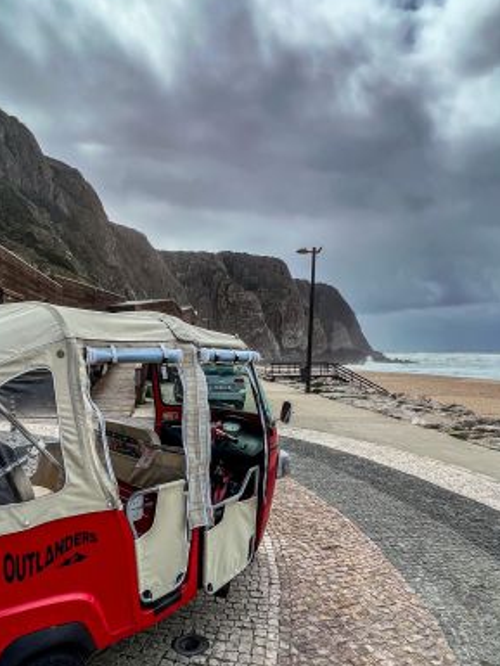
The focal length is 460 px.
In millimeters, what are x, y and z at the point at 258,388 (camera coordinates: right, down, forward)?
(73, 584, 4447)

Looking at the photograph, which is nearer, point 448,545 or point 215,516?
point 215,516

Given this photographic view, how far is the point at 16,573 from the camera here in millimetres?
2170

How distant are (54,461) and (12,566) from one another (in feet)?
2.02

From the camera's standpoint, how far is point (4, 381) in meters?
2.33

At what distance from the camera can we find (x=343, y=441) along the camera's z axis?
12.3m

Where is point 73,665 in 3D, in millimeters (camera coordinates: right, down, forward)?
(-1077, 2037, 2436)

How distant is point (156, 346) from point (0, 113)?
8934 centimetres

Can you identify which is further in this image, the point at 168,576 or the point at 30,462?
the point at 168,576

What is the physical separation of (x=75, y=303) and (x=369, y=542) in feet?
60.5

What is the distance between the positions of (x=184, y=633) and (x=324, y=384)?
2654cm

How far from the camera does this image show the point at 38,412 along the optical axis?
2478 millimetres

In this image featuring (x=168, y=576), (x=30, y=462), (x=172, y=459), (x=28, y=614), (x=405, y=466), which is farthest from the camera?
(x=405, y=466)

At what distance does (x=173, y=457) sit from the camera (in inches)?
172

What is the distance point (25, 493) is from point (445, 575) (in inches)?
195

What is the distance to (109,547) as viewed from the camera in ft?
8.70

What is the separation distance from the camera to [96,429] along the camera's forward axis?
270cm

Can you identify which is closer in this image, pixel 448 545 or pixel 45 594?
pixel 45 594

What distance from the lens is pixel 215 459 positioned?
16.6ft

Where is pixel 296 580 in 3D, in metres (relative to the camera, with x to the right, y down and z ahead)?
(0.52, 2.77, 4.74)

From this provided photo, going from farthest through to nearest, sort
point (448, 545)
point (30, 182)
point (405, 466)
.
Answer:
point (30, 182) > point (405, 466) > point (448, 545)

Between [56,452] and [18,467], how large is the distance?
1.33 ft

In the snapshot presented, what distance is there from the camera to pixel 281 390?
25.2 m
